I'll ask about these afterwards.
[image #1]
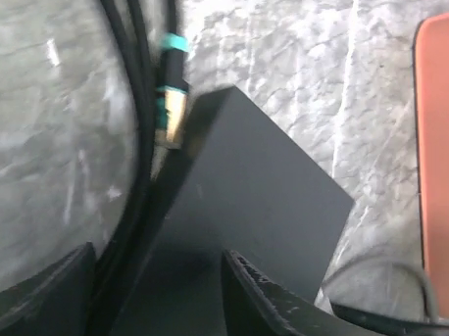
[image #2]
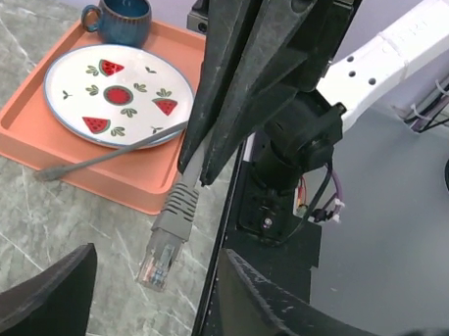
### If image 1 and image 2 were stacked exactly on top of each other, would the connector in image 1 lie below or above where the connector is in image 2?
Above.

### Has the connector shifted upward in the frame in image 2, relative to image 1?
No.

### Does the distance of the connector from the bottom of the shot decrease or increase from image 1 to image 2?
Decrease.

